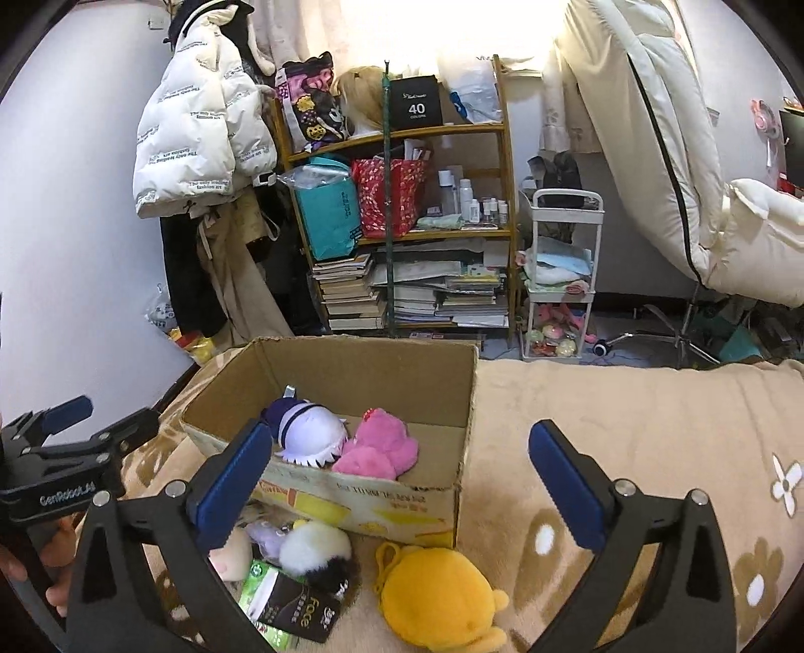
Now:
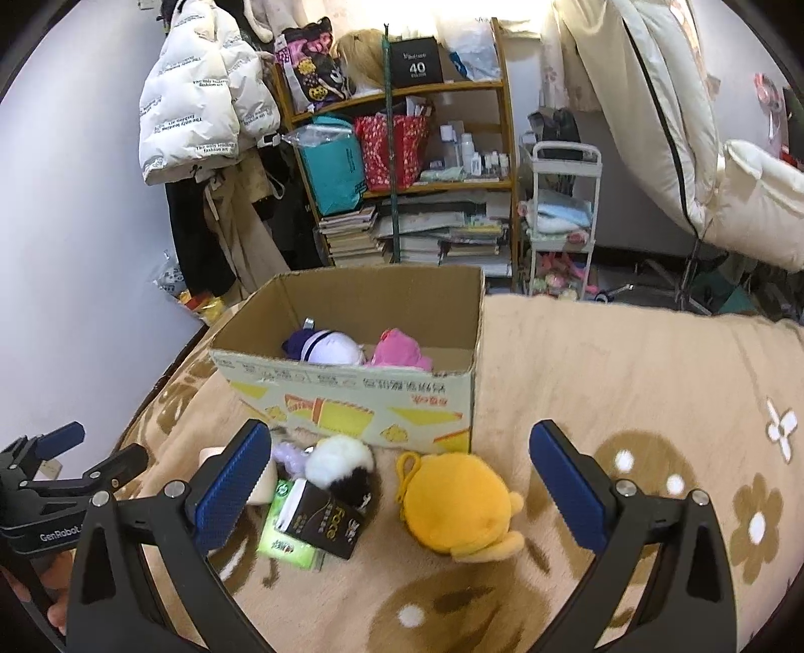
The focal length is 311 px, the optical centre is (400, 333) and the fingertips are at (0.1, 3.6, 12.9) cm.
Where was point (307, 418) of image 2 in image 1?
[283, 500]
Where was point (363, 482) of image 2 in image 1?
[339, 571]
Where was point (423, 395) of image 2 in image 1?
[402, 502]
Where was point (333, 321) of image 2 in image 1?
[315, 390]
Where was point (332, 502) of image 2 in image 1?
[306, 593]
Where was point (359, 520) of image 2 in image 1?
[335, 608]
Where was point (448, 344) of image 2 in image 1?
[438, 422]
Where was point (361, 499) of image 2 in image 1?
[338, 586]
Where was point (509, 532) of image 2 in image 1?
[491, 628]
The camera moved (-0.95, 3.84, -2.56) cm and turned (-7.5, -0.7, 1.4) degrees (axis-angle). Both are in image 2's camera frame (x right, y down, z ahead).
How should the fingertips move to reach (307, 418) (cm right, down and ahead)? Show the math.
Same point in image 1: (283, 500)
Lens distortion: too large to triangulate
Depth by eye ≈ 27.6 cm
Right of the camera ≈ -8.8 cm
Down from the camera ≈ 8.0 cm
Offset = (right, down, depth) - fingertips = (-8.8, 8.0, 27.6) - (0.1, 3.6, 12.9) = (-8.9, 4.4, 14.7) cm
Would closing now pinch that exact spot? no
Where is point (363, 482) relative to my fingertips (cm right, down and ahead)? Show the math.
Same point in image 1: (339, 571)
Lens distortion: too large to triangulate
Depth by eye ≈ 23.5 cm
Right of the camera ≈ -3.1 cm
Down from the camera ≈ 12.3 cm
Offset = (right, down, depth) - fingertips = (-3.1, 12.3, 23.5) - (0.1, 3.6, 12.9) = (-3.2, 8.7, 10.6) cm
Would closing now pinch that exact spot? no
